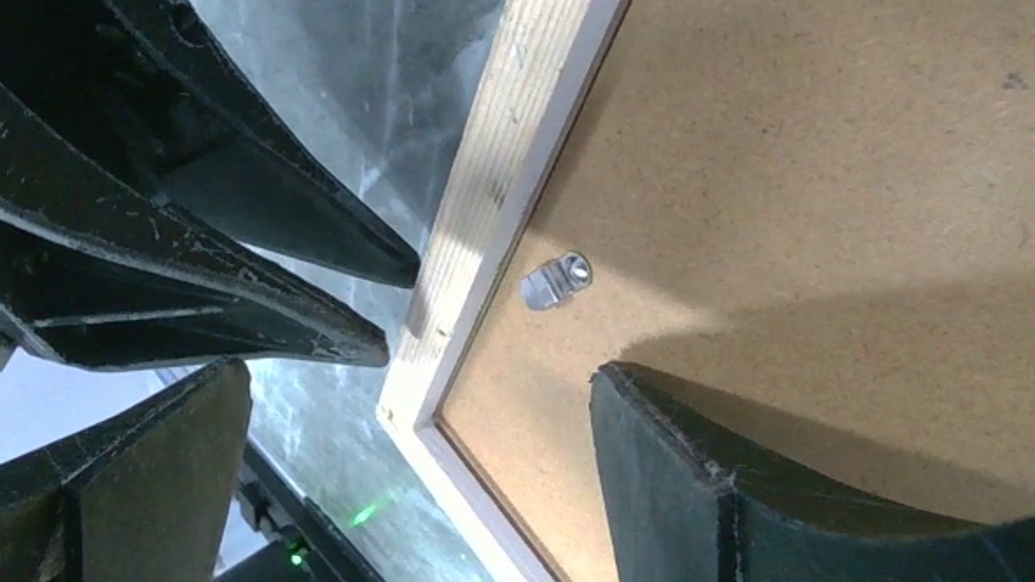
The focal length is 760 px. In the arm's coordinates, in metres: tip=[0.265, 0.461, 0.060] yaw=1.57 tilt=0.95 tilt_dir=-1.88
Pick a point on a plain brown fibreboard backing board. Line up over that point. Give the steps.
Plain brown fibreboard backing board: pixel (861, 194)
Where the gripper would land: (537, 316)
Offset right in the image ≈ 0.055 m
Offset up in the image ≈ 0.054 m
Image right, in the arm's axes = (cos(yaw), sin(yaw)) = (cos(1.57), sin(1.57)) = (0.001, 1.000)
Image up, in the arm's axes = (-sin(yaw), cos(yaw)) = (-1.000, 0.001)
Move = offset right × image right + offset up × image up = 0.055 × (0.001, 1.000) + 0.054 × (-1.000, 0.001) = (-0.054, 0.055) m
Goal = tip + move = (0.265, 0.461) + (-0.054, 0.055) = (0.211, 0.516) m
Length of the move = √((-0.054)² + 0.055²) = 0.077 m
Lined up to begin with (within 0.02 m)? 0.077 ≥ 0.02, so no
